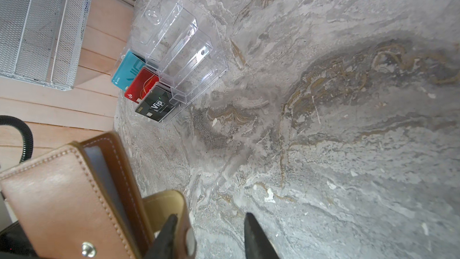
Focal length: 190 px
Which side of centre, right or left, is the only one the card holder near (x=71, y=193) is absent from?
right
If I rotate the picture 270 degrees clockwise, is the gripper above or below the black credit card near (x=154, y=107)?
above
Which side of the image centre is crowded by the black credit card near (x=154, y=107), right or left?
left
